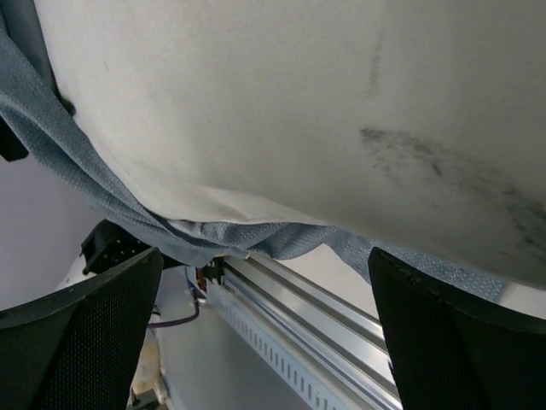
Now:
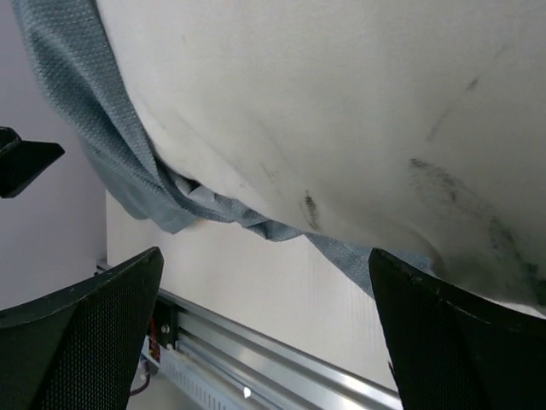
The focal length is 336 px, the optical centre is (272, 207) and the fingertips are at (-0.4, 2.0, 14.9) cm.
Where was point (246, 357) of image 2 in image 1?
[286, 298]
